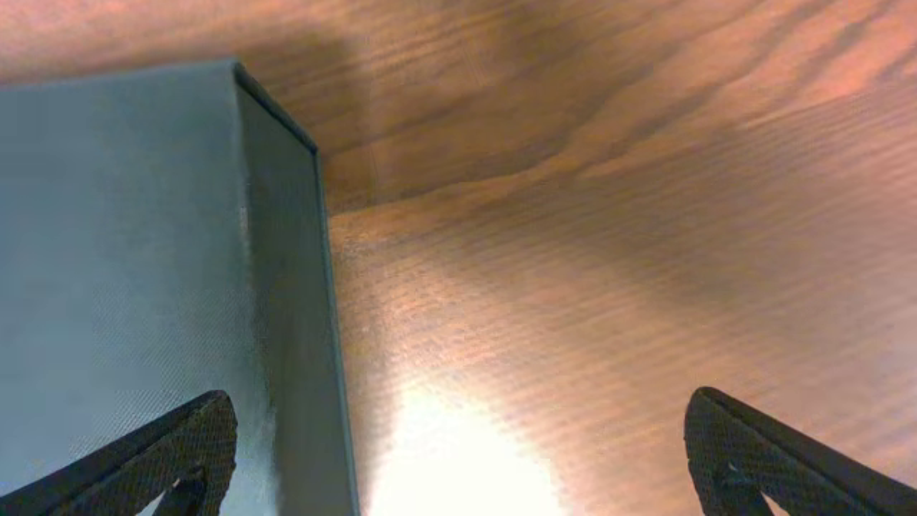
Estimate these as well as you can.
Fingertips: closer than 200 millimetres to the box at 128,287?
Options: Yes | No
Yes
